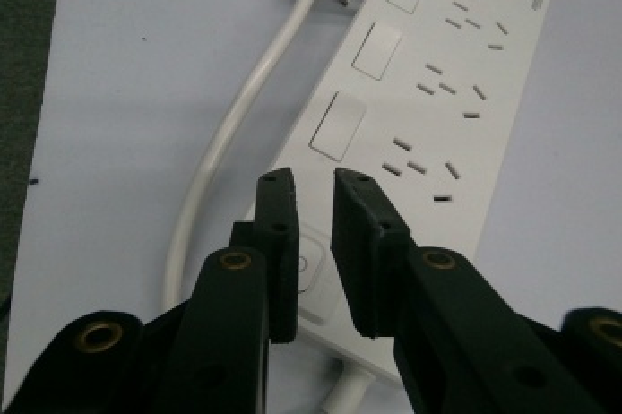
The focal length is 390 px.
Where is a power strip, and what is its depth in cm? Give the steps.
Pixel: (406, 119)
Opposite edges: (292, 132), (491, 191)
Size in the image = sqrt((491 - 292)^2 + (191 - 132)^2) = 208 px
True size: about 8.4 cm
Depth = focal length * true size / size in the image = 390 * 8.4 / 208 = 15.8 cm
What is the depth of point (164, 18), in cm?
18.5
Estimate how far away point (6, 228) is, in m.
0.70
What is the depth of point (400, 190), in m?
0.15
